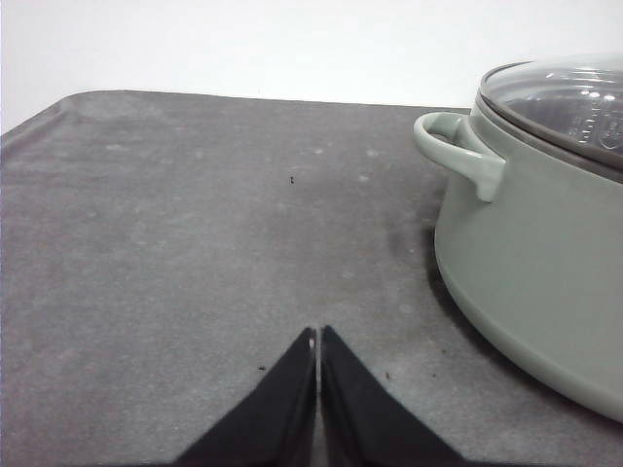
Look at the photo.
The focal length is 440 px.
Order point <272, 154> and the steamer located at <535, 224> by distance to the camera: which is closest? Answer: the steamer located at <535, 224>
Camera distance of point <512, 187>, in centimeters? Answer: 22.0 centimeters
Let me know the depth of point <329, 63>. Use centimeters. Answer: 69.0 centimeters
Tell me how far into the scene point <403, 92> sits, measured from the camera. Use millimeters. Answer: 717 millimeters
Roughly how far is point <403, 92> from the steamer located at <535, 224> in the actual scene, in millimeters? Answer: 552 millimeters
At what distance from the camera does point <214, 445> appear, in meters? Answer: 0.076 meters
